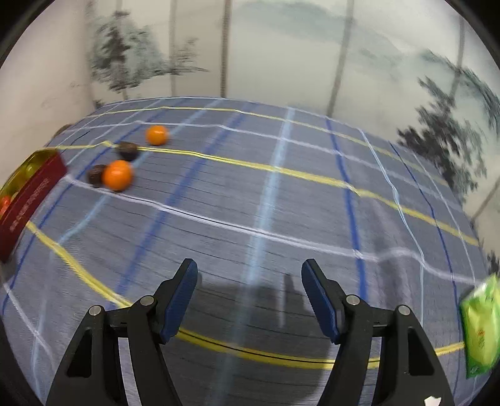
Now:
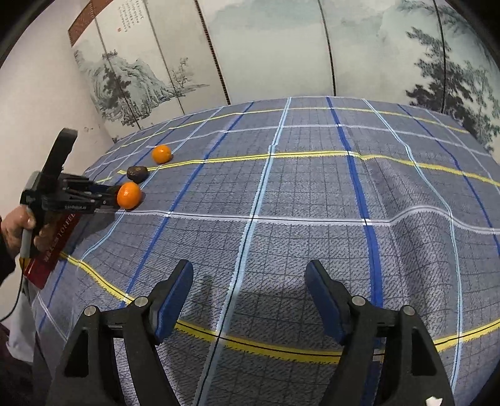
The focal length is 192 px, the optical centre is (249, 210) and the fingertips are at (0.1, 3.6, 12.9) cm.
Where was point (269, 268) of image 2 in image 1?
[276, 285]
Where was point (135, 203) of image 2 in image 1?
[125, 186]
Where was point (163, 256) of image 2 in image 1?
[160, 256]
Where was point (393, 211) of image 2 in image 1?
[379, 248]
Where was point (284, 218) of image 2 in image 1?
[287, 237]
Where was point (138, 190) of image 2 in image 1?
[129, 171]
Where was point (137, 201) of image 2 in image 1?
[127, 184]
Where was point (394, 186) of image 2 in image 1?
[382, 226]
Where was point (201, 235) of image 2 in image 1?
[203, 240]
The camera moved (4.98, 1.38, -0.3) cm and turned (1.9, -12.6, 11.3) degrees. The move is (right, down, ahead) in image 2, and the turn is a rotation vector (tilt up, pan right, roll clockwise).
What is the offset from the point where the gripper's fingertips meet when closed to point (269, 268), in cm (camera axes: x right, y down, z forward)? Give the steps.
Match in image 1: (276, 285)
Lens distortion: small
With the camera's turn undone = (276, 285) rotated by (-1.9, 12.6, -11.3) degrees = (338, 286)
Parallax in x = 338 - 269 = 69 px
Pixels from centre = 338 - 249 = 89 px
Depth = (focal length · move right - pixels from centre · move ahead) / parallax = (192 · 4.98 - 89 · (-0.3)) / 69 = (956.16 - (-26.7)) / 69 = 982.86 / 69 = 14.2 cm
Right of the camera ≈ 1.6 cm
Down from the camera ≈ 4.4 cm
Offset = (right, down, depth) - fingertips = (1.6, 4.4, 14.2) - (0.1, 3.6, 12.9) = (1.5, 0.8, 1.3) cm
Is that point where the fingertips would close? maybe
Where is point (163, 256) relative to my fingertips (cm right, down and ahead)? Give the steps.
Match in image 1: (160, 256)
Lens distortion: large, but it has little effect on this depth
With the camera's turn undone = (160, 256) rotated by (-1.9, 12.6, -11.3) degrees = (217, 271)
Parallax in x = 217 - 163 = 54 px
Pixels from centre = 217 - 249 = -32 px
Depth = (focal length · move right - pixels from centre · move ahead) / parallax = (192 · 4.98 - (-32) · (-0.3)) / 54 = (956.16 - 9.6) / 54 = 946.56 / 54 = 17.5 cm
Right of the camera ≈ -8.6 cm
Down from the camera ≈ 4.6 cm
Offset = (right, down, depth) - fingertips = (-8.6, 4.6, 17.5) - (0.1, 3.6, 12.9) = (-8.7, 1.0, 4.6) cm
Is that point where the fingertips would close? no
